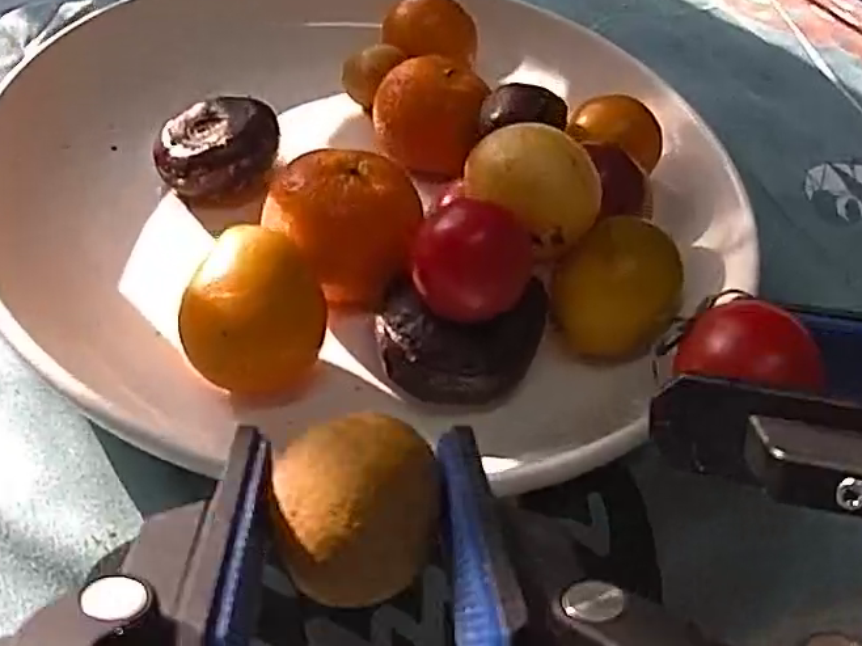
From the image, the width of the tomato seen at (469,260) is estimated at 0.030 metres.
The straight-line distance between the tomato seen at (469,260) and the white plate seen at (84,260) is 0.120 metres.
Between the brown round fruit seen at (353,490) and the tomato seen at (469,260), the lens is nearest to the brown round fruit.
